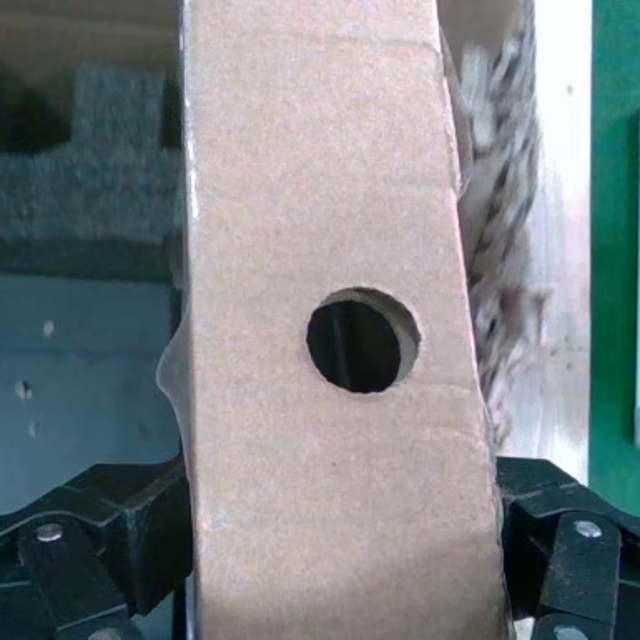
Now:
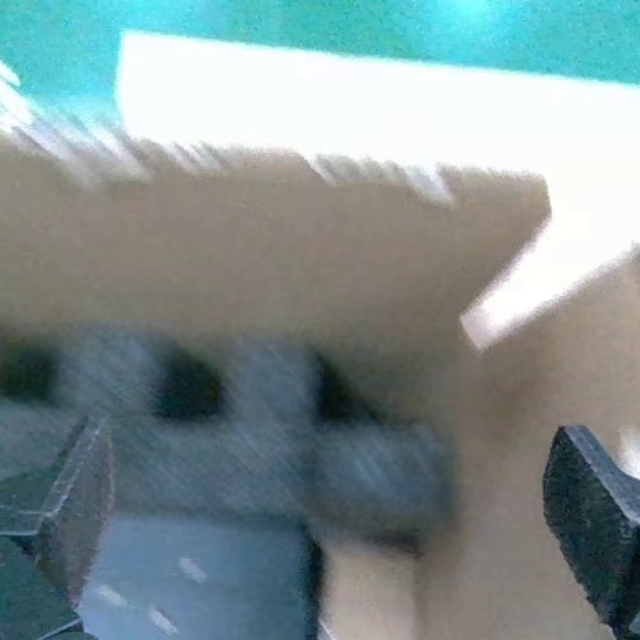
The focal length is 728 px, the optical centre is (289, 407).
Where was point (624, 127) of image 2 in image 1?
out of view
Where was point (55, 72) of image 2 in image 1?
out of view
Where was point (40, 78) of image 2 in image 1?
out of view
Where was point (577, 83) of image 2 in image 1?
out of view
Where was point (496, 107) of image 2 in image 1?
out of view
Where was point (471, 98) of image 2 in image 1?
out of view
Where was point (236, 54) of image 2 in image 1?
out of view
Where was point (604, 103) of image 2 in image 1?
out of view
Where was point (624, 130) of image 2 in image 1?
out of view
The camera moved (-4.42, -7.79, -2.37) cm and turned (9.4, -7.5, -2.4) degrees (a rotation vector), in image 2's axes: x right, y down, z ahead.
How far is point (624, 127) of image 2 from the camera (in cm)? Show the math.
Same point in image 1: out of view, so can't triangulate
Depth: about 47.7 cm
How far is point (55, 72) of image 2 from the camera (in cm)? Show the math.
Same point in image 1: out of view, so can't triangulate
Depth: about 46.0 cm
